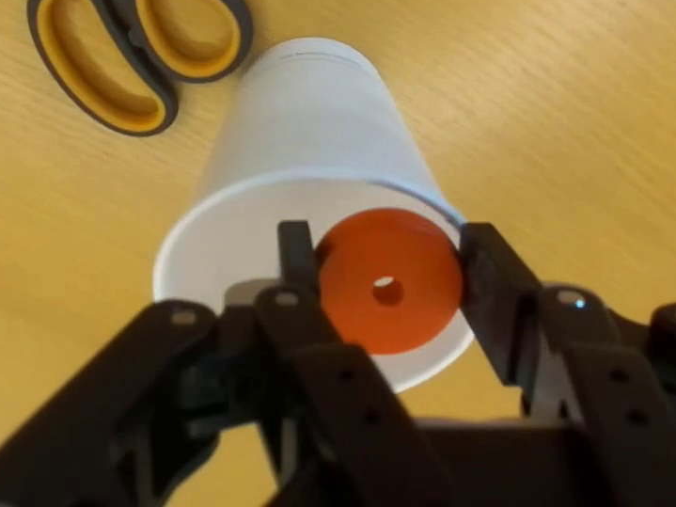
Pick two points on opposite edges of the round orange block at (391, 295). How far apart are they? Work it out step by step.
Physical span ≈ 3.5 cm
Edge pixels: (388, 207), (394, 354)
Apparent span = √((394 − 388)² + (354 − 207)²) = 147 px
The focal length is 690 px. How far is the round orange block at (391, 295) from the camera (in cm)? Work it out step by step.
Depth = focal length × physical span ÷ apparent span = 690 × 3.5 ÷ 147 = 16.4 cm
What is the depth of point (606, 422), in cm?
8.7
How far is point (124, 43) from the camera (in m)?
0.246
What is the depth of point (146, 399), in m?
0.099
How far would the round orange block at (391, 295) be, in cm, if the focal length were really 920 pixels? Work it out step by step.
Depth = focal length × physical span ÷ apparent span = 920 × 3.5 ÷ 147 = 21.9 cm
